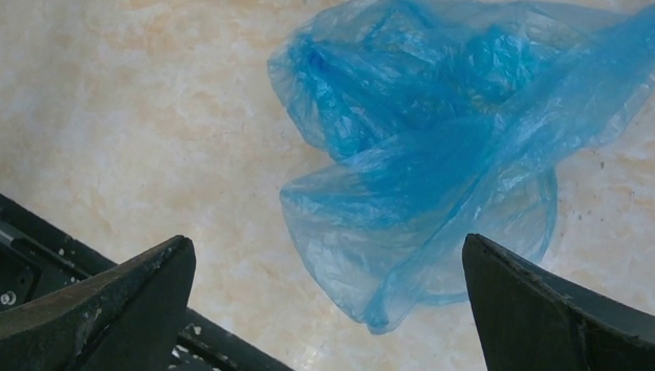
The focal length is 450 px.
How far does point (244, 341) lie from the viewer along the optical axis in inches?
15.83

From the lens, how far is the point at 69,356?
0.08 meters

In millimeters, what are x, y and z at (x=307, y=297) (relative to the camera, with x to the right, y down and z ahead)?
(-17, 95, 387)

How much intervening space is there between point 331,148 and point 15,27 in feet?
1.27

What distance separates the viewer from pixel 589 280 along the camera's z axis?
0.33 metres

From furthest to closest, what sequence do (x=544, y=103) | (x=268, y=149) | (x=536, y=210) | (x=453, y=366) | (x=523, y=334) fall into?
(x=268, y=149) > (x=453, y=366) > (x=536, y=210) > (x=544, y=103) > (x=523, y=334)

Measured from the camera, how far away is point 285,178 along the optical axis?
39.6 cm

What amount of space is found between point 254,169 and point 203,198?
0.06 meters

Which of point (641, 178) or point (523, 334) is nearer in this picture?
point (523, 334)

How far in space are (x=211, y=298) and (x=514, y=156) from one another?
0.28 m

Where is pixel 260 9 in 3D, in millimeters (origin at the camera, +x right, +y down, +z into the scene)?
(-60, -158, 407)

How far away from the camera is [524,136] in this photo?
282 millimetres

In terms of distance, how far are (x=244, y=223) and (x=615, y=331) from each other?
35.3cm

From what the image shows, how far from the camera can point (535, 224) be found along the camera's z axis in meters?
0.32

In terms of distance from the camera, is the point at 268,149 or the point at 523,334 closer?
the point at 523,334

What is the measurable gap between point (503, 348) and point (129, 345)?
0.296 ft

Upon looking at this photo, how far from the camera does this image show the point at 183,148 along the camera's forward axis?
42.1 centimetres

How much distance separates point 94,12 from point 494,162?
407 mm

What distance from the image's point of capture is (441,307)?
359mm

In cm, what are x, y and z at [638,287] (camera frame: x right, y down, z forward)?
(22.9, 7.5, 32.4)

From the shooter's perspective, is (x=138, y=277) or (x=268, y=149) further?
(x=268, y=149)

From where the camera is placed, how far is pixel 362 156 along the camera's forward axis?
1.032 ft

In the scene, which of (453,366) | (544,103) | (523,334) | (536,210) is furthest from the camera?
(453,366)
